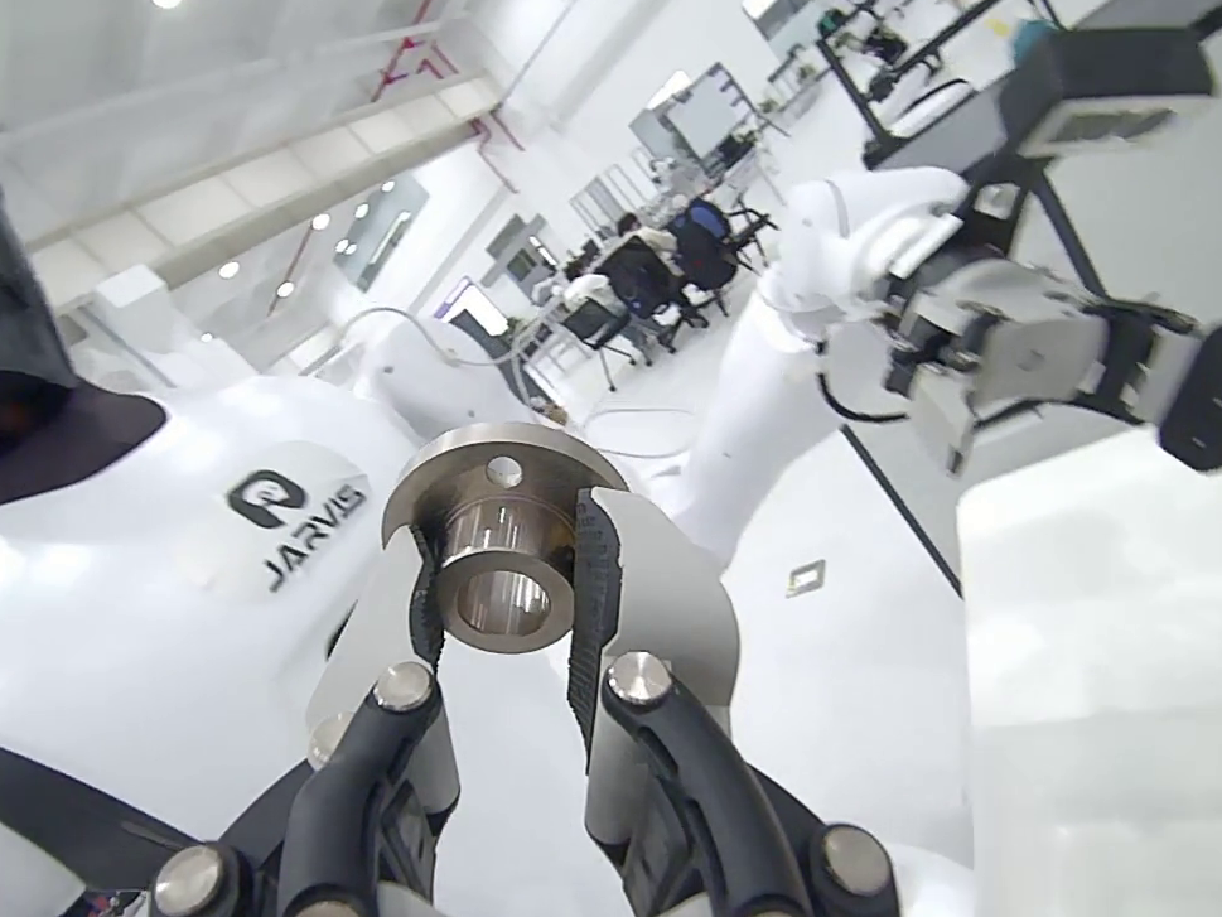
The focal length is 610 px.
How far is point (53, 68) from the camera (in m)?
3.29
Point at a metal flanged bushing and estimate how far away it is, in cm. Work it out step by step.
Position in the image: (492, 496)
Edge pixels: (452, 634), (535, 425)
Apparent size = sqrt((535 - 452)^2 + (634 - 425)^2) = 225 px
Real size: about 4.7 cm
Distance = focal length * real size / apparent size = 610 * 4.7 / 225 = 12.7 cm
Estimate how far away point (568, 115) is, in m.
5.24
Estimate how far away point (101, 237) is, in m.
4.08
